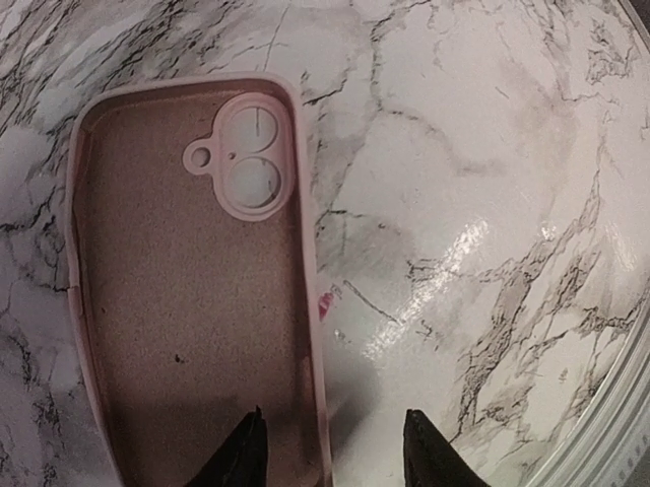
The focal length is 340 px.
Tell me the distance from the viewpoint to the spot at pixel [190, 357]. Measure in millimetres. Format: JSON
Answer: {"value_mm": 100}
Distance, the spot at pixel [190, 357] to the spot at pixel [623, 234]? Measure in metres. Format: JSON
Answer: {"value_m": 0.208}
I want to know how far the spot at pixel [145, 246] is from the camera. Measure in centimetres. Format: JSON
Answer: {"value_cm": 9.8}
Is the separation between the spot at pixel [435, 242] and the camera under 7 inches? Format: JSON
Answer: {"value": true}
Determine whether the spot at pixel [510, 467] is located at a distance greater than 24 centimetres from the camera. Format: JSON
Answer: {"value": false}
